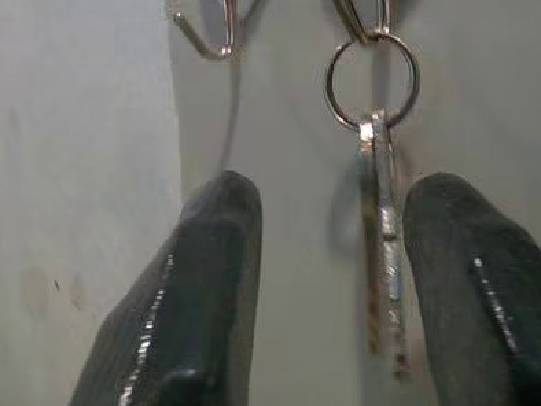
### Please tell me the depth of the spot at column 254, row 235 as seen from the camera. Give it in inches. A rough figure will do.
3 inches

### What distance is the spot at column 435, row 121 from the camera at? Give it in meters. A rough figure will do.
0.13 meters

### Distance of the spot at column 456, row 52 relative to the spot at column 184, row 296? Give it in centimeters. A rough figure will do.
9 centimeters

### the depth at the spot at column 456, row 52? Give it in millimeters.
124 millimeters

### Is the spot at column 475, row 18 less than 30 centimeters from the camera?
Yes

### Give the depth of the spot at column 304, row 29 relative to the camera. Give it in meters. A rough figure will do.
0.17 meters

